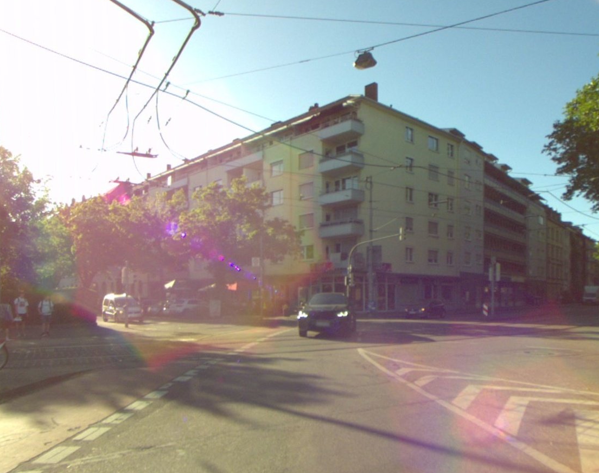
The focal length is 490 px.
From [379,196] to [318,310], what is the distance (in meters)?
24.8

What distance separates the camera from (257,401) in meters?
7.26

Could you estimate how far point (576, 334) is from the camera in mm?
13432

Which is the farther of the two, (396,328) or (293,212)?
(293,212)

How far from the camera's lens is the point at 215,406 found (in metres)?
6.95

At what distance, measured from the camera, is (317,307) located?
61.9 ft

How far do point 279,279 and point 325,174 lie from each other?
414 inches

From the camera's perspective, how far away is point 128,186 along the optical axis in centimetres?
1579

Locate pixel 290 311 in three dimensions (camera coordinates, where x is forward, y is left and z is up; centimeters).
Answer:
(3681, 64, -572)

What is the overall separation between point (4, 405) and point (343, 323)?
1250 centimetres

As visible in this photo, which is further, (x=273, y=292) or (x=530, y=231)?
(x=530, y=231)

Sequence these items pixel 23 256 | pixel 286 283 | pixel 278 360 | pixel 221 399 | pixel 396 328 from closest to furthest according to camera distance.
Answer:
pixel 221 399 → pixel 278 360 → pixel 396 328 → pixel 23 256 → pixel 286 283

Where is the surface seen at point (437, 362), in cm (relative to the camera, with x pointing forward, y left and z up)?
(851, -244, -222)

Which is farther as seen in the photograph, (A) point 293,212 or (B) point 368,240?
(A) point 293,212

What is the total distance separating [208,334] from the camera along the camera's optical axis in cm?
2007

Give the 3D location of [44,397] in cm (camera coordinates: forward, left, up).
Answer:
(766, 412, -260)

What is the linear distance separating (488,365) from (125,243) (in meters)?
39.9

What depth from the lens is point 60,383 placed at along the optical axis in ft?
28.2

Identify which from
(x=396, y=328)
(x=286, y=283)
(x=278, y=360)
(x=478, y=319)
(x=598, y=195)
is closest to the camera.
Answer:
(x=278, y=360)

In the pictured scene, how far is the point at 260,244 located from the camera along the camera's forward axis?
3613 cm

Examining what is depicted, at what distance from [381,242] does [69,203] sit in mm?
39255

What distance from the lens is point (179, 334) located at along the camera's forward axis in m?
20.7

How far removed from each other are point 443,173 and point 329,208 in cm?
1414
